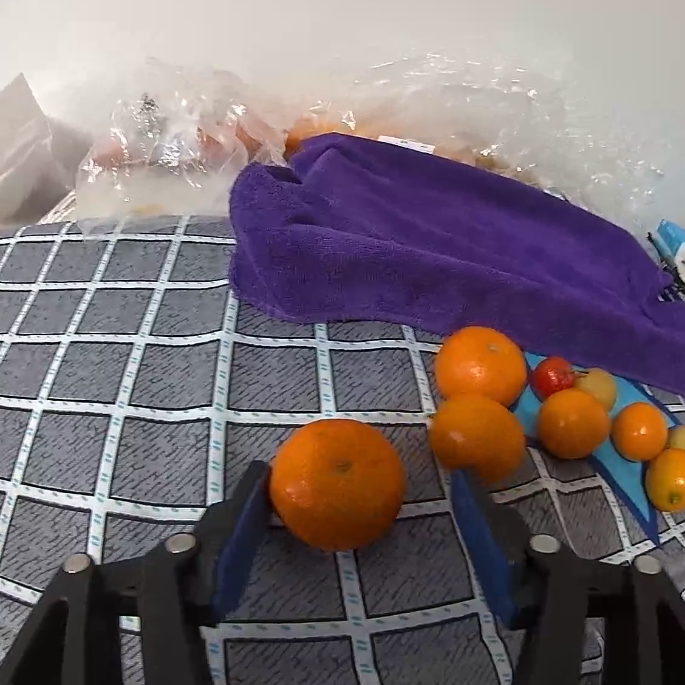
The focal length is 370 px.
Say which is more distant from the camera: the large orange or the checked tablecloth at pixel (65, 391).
the checked tablecloth
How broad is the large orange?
0.039 m
